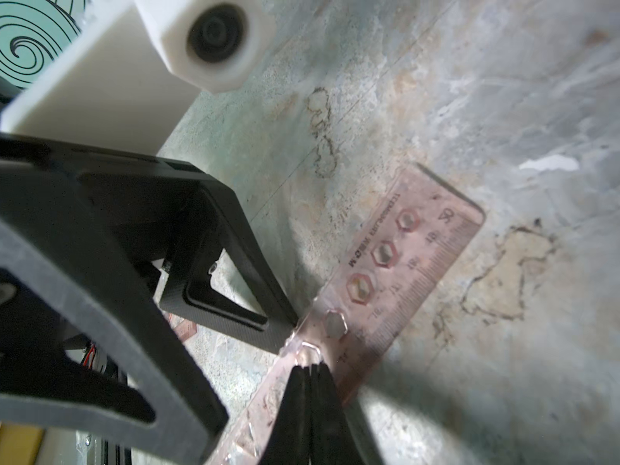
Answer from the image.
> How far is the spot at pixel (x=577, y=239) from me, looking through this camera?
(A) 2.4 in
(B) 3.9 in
(A) 2.4 in
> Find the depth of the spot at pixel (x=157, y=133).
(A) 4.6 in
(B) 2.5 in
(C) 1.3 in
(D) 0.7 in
(A) 4.6 in
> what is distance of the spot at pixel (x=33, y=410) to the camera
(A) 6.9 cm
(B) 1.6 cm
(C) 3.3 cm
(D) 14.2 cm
(A) 6.9 cm
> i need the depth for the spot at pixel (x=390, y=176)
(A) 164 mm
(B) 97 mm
(B) 97 mm
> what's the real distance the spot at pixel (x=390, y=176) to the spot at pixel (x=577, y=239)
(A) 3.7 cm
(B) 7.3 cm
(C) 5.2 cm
(C) 5.2 cm
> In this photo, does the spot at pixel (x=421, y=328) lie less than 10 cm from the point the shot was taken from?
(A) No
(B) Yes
(B) Yes
